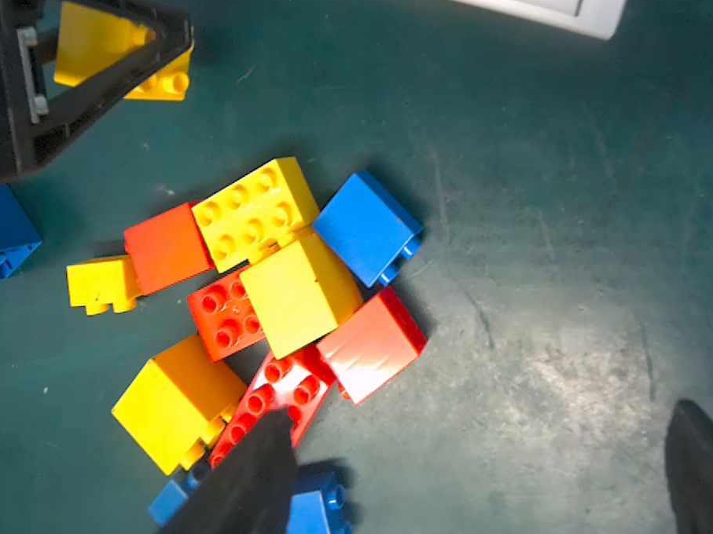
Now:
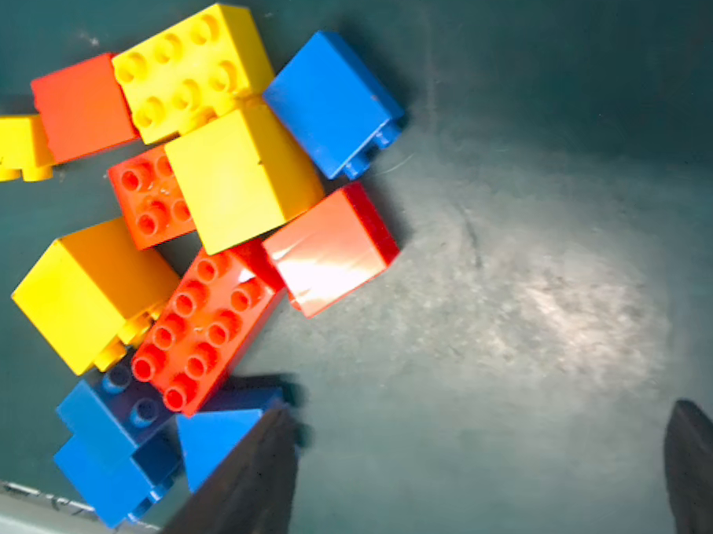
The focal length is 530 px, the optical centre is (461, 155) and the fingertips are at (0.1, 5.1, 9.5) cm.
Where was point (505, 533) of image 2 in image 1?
out of view
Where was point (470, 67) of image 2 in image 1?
[471, 187]
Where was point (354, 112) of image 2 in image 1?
[384, 232]
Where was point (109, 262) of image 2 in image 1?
[192, 374]
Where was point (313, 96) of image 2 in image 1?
[351, 223]
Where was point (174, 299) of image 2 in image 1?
[246, 400]
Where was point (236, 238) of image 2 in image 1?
[299, 343]
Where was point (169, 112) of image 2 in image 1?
[239, 246]
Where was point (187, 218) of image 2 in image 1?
[256, 331]
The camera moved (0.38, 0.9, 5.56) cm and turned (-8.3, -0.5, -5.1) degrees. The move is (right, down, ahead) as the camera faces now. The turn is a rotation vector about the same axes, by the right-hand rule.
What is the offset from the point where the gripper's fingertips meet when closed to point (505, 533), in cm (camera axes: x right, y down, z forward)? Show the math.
Same point in image 1: out of view, so can't triangulate
Depth: about 20.9 cm
Right of the camera: about 1.8 cm
Down from the camera: about 14.0 cm
From the fingertips = (right, down, depth) - fingertips = (1.8, 14.0, 20.9) - (0.1, 5.1, 9.5) = (1.7, 8.9, 11.4) cm
If I closed now, would that point be between the fingertips? no
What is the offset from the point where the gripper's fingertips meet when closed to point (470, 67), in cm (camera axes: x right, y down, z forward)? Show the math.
Same point in image 1: (471, 187)
Lens distortion: small, but non-square pixels can throw off triangulation
Depth: about 19.3 cm
Right of the camera: about 0.3 cm
Down from the camera: about -3.0 cm
From the fingertips = (right, down, depth) - fingertips = (0.3, -3.0, 19.3) - (0.1, 5.1, 9.5) = (0.2, -8.1, 9.8) cm
If I closed now, would that point be between the fingertips? no
